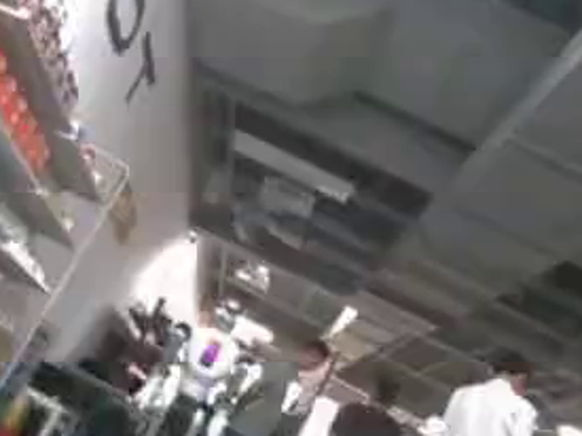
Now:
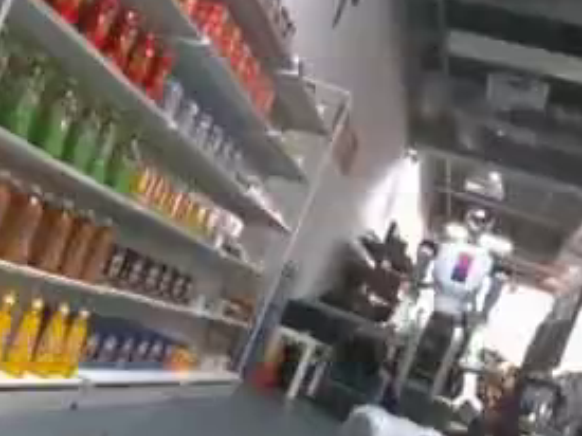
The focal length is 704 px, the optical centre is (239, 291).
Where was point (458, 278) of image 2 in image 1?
[205, 363]
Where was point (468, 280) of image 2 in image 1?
[214, 366]
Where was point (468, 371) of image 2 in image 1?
out of view
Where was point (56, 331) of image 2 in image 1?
out of view
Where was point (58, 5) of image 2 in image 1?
out of view
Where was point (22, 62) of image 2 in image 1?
out of view
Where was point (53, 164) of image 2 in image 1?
out of view
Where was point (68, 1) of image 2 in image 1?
out of view
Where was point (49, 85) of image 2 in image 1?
out of view
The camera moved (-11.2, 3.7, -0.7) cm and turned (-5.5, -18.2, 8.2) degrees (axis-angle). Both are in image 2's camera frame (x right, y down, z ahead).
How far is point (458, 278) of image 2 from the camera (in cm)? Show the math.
Same point in image 1: (205, 363)
Lens distortion: small
Without the rotation = (205, 363) rotated by (5.5, 18.2, -8.2) degrees = (439, 284)
Shift in x = 439 − 458 = -19 px
Pixels from centre = 439 − 239 = 200 px
Depth = (focal length × move right − pixels from centre × move ahead) / shift = (704 × (-11.2) − 200 × (-0.7)) / (-19) = (-7884.8 − (-140)) / (-19) = -7744.8 / (-19) = 407.6 cm
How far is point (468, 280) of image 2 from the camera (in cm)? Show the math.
Same point in image 1: (214, 366)
Lens distortion: small
Without the rotation = (214, 366) rotated by (5.5, 18.2, -8.2) degrees = (449, 286)
Shift in x = 449 − 468 = -19 px
Pixels from centre = 449 − 239 = 210 px
Depth = (focal length × move right − pixels from centre × move ahead) / shift = (704 × (-11.2) − 210 × (-0.7)) / (-19) = (-7884.8 − (-147)) / (-19) = -7737.8 / (-19) = 407.3 cm
